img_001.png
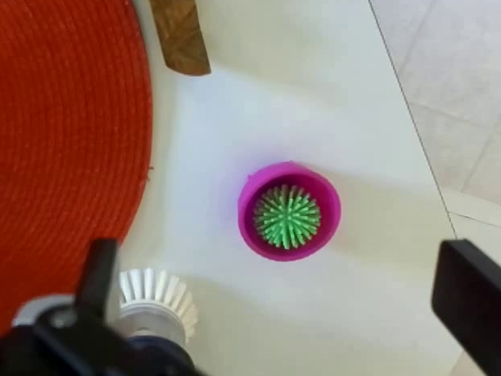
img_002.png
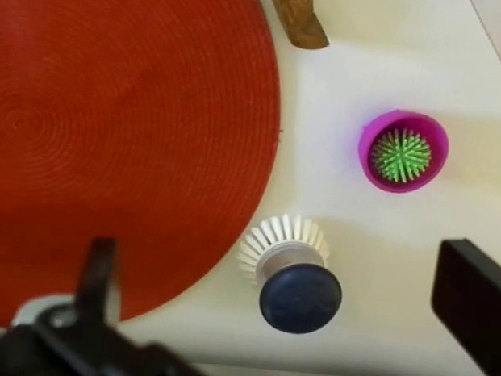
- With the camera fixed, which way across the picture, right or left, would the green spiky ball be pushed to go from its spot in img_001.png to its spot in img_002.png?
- Right.
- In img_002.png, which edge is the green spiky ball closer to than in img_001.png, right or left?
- Right.
